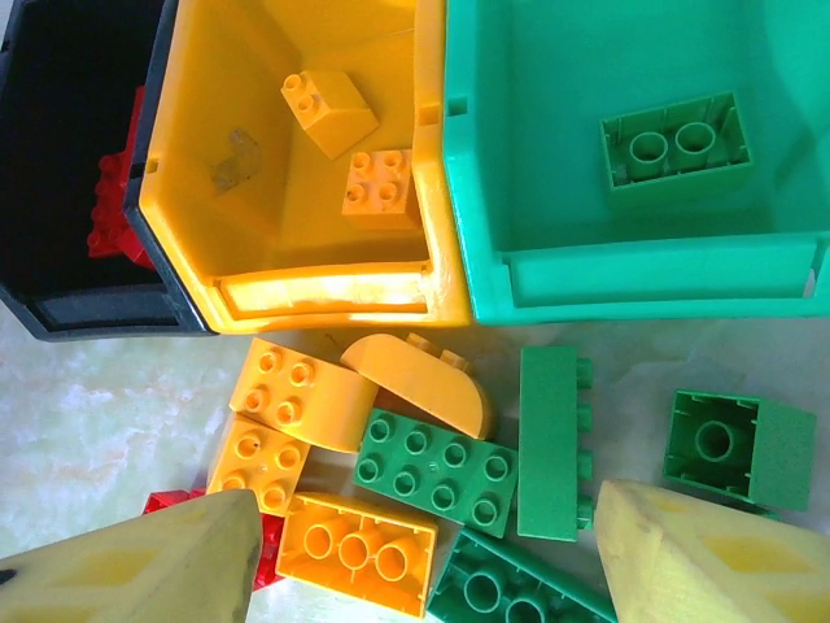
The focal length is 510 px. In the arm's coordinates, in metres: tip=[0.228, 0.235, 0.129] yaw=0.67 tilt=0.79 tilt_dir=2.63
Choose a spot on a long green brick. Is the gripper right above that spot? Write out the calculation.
Long green brick: at (551, 441)
Going straight down, the gripper lands at: (518, 485)
Error right in the image ~ 0.012 m
Error up in the image ~ 0.013 m
Image right, in the arm's axes = (cos(yaw), sin(yaw)) = (cos(0.67), sin(0.67)) = (0.784, 0.621)
Image up, in the arm's axes = (-sin(yaw), cos(yaw)) = (-0.621, 0.784)
Move = error right * image right + error up * image up = 0.012 * (0.784, 0.621) + 0.013 * (-0.621, 0.784) = (0.001, 0.018) m
New position = tip + move = (0.228, 0.235) + (0.001, 0.018) = (0.229, 0.253) m
Length of the move = sqrt(0.001**2 + 0.018**2) = 0.018 m
Lined up (within 0.02 m)? 0.018 < 0.02, so yes
